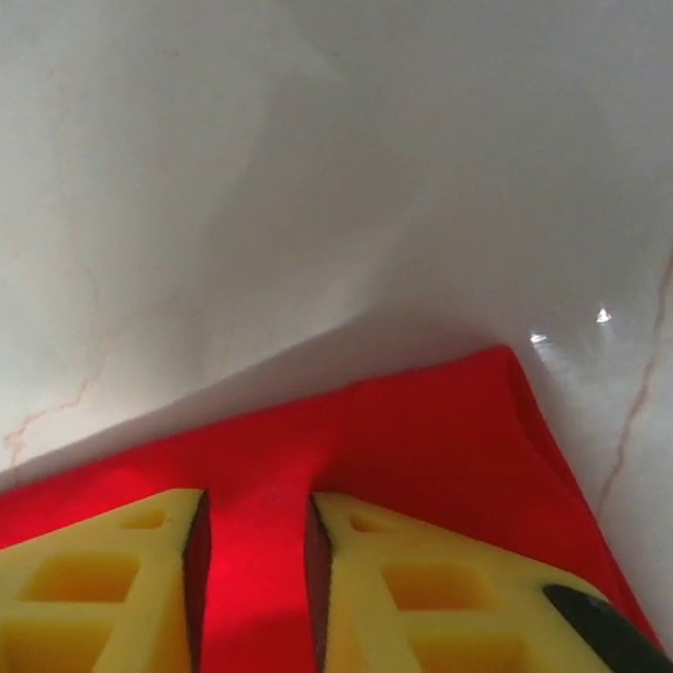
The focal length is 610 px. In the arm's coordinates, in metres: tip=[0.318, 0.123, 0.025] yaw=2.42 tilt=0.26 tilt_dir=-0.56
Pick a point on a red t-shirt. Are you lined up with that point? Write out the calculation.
Red t-shirt: pixel (424, 441)
Where the gripper would land: (260, 515)
Offset right in the picture: about 0.022 m
Offset up in the picture: about 0.019 m
Picture right, in the arm's axes = (cos(yaw), sin(yaw)) = (cos(2.42), sin(2.42)) = (-0.751, 0.661)
Picture up, in the arm's axes = (-sin(yaw), cos(yaw)) = (-0.661, -0.751)
Move = offset right * picture right + offset up * picture up = 0.022 * (-0.751, 0.661) + 0.019 * (-0.661, -0.751) = (-0.029, 0.000) m
Target = tip + move = (0.318, 0.123) + (-0.029, 0.000) = (0.289, 0.123) m
Length of the move = sqrt((-0.029)^2 + 0.000^2) = 0.029 m
Lined up (within 0.02 m)? 0.029 >= 0.02, so no
